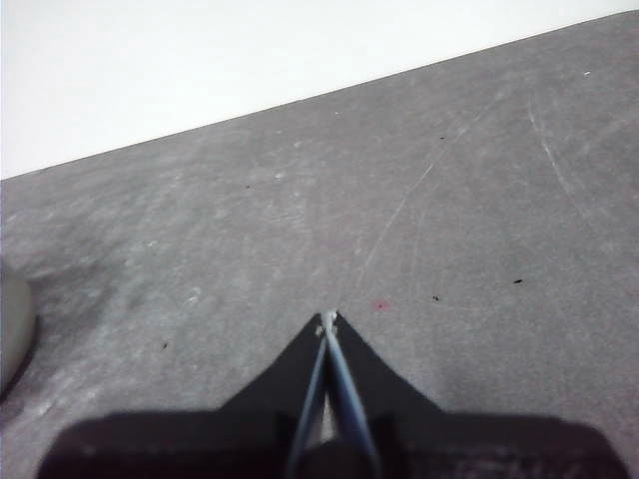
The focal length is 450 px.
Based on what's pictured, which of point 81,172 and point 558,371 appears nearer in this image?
point 558,371

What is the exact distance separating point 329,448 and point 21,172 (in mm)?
943

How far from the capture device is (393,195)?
41.6 cm

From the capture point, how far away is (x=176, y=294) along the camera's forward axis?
37.7 cm

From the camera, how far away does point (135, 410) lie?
285 millimetres

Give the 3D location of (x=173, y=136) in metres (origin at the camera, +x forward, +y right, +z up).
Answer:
(0.768, -0.262, 0.174)

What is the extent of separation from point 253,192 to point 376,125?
0.603 feet

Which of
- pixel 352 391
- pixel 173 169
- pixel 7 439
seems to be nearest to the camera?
pixel 352 391

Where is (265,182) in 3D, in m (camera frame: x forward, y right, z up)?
(0.516, -0.072, 0.064)

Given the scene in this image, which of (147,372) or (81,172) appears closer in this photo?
(147,372)

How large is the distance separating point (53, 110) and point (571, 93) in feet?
2.554

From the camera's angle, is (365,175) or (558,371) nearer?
(558,371)

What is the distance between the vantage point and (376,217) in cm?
39.4

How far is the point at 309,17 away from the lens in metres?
0.681

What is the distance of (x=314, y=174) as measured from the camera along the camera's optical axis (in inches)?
19.67

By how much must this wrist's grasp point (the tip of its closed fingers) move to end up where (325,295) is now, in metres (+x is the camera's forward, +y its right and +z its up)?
(0.193, -0.001, -0.016)

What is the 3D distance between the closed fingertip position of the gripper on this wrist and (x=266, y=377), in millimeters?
45

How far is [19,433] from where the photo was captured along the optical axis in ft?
0.964

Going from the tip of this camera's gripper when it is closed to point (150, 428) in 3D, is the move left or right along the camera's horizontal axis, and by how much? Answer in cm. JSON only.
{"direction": "left", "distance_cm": 2.1}

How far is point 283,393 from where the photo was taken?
0.084 m

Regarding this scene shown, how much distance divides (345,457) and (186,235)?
407 mm

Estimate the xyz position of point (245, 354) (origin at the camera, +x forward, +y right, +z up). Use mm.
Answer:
(299, -55, -78)

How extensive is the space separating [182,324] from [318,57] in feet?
1.701

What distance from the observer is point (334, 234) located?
38.9cm

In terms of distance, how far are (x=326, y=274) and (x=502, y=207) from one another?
0.487 feet

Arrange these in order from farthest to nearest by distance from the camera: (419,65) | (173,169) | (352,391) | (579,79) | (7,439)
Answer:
(419,65) → (173,169) → (579,79) → (7,439) → (352,391)

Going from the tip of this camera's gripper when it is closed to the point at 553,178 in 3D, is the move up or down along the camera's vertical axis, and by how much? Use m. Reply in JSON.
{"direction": "up", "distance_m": 0.075}
